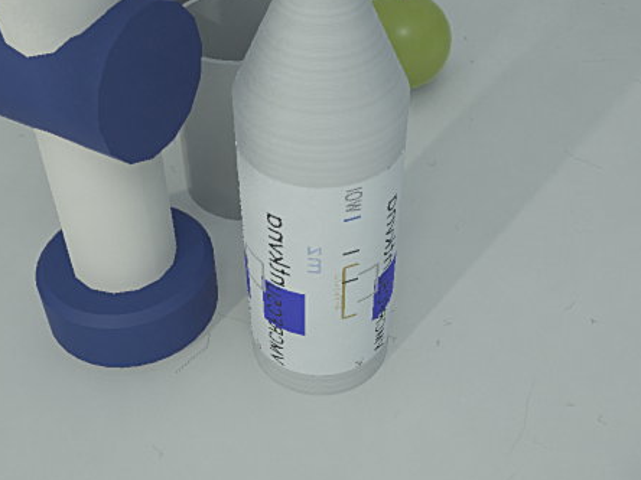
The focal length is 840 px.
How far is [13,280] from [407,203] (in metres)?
0.207

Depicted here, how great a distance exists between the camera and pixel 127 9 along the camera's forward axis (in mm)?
278

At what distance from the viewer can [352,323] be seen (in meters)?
0.340

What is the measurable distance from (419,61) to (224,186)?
0.494 feet

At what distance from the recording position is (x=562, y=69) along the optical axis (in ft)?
1.819

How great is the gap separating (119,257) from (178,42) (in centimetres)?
9.8

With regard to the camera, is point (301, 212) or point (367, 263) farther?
point (367, 263)

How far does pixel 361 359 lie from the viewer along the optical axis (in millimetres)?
361

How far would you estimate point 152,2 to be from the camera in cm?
28.2

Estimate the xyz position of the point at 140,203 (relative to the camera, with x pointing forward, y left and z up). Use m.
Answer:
(0.339, 0.072, 0.015)

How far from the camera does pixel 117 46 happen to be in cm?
27.4

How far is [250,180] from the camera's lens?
11.80 inches

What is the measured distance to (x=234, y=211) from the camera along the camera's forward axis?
0.445 metres

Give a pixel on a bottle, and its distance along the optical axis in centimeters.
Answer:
(321, 159), 27.7 centimeters

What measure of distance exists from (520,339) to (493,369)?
0.023 metres

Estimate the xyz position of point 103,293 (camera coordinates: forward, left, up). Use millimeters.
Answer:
(366, 94, -23)
